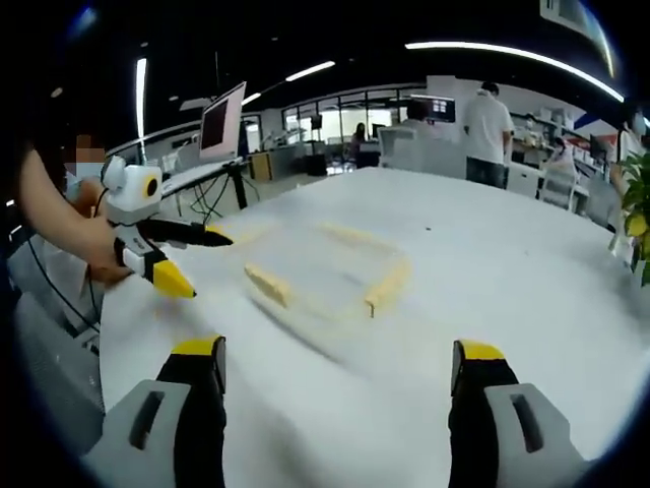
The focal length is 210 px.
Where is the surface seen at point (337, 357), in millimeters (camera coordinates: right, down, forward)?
(5, 101, 181)

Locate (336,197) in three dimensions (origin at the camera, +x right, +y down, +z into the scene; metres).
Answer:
(0.012, -0.143, 0.602)

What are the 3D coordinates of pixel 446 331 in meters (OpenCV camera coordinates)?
(0.117, 0.086, 0.188)

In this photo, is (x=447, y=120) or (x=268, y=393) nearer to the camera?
(x=268, y=393)

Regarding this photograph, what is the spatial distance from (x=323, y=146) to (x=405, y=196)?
4.71 m

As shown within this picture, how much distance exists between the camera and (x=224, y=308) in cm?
24.3

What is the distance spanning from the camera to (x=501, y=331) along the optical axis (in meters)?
0.17

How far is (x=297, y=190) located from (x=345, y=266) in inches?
19.46

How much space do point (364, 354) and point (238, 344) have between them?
0.13 m

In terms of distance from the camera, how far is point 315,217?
48.6cm

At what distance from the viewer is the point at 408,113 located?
1.98 meters

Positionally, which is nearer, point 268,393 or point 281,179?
point 268,393

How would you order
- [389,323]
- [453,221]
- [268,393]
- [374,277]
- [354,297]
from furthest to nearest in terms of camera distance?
[453,221]
[374,277]
[354,297]
[389,323]
[268,393]

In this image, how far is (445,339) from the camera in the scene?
0.591 ft

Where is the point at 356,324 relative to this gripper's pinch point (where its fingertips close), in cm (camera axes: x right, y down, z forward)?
(1.4, 2.4, 8.6)

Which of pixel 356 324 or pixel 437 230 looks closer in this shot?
pixel 356 324

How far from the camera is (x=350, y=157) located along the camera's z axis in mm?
4583

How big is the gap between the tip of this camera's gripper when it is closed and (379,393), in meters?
0.07

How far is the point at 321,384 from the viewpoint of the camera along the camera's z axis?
6.18 inches

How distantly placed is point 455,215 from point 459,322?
33.5cm

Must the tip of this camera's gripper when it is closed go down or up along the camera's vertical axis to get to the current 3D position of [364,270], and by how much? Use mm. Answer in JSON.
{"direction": "up", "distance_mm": 24}

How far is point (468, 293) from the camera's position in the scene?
229 millimetres

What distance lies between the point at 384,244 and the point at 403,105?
17.249 ft

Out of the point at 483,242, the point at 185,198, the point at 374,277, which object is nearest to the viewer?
the point at 374,277

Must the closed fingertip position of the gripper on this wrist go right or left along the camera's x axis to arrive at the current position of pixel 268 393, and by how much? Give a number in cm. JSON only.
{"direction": "left", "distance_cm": 6.6}

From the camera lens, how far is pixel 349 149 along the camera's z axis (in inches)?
181.77

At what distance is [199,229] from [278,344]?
7.66 inches
